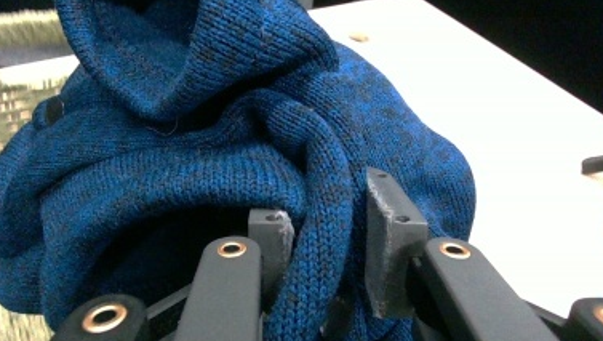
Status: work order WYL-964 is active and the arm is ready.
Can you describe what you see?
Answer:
My dark gripper is closed around a fold of a bunched-up blue knitted item, with a plain white surface behind it and a woven-looking surface at the left.
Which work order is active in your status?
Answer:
The active work order is WYL-964.
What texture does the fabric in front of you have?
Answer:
Ribbed knit
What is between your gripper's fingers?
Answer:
A fold of the blue knitted fabric is between my gripper's fingers.
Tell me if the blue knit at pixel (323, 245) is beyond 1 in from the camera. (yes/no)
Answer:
Yes
